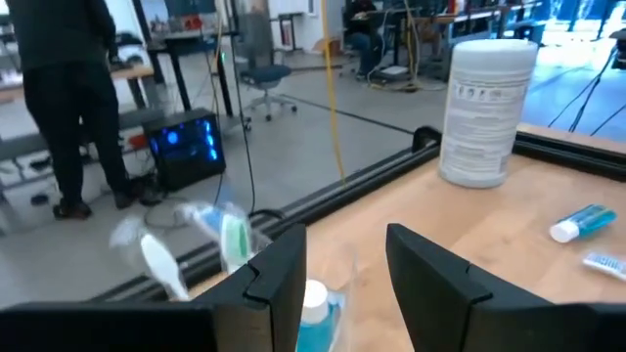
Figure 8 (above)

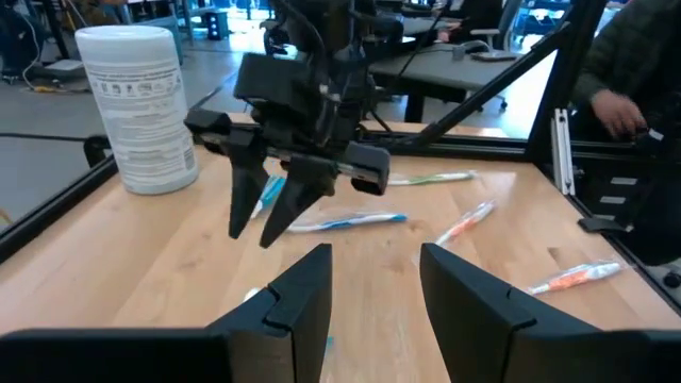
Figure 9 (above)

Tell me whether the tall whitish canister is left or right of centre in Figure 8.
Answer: right
